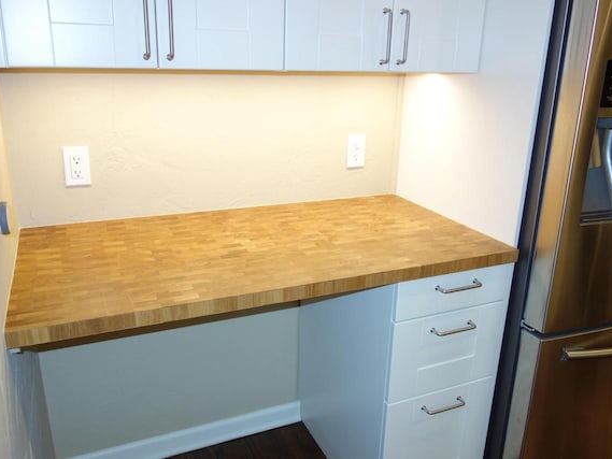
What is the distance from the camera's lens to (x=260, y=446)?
2042 mm

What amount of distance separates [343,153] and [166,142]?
0.63 m

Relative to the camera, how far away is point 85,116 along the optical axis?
1.56m

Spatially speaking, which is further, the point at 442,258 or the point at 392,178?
the point at 392,178

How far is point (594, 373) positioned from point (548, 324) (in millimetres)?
295

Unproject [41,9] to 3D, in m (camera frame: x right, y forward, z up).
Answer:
(-0.55, 1.13, 0.46)

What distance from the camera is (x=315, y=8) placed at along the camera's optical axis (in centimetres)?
137

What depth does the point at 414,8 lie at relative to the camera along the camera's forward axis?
4.82 feet

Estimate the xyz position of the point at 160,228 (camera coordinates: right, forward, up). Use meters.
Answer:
(-0.44, 1.64, 0.00)

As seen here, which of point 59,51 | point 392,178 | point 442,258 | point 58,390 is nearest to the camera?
point 59,51

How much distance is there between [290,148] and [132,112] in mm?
531

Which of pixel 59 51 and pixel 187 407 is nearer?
pixel 59 51

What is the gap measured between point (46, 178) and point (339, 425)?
4.02 ft

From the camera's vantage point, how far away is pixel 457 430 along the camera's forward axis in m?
1.70

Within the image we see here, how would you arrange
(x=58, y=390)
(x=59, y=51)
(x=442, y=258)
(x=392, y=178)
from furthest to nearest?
(x=392, y=178), (x=58, y=390), (x=442, y=258), (x=59, y=51)

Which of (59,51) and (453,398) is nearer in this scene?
(59,51)

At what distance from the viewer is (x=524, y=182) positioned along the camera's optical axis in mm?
1479

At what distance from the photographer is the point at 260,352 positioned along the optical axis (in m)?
2.03

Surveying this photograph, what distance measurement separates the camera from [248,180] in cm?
183

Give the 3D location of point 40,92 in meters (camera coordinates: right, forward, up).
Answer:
(-0.73, 1.49, 0.38)

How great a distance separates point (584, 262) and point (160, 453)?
1.57 metres

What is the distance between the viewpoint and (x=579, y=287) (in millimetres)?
1490

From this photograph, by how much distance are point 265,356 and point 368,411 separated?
54cm
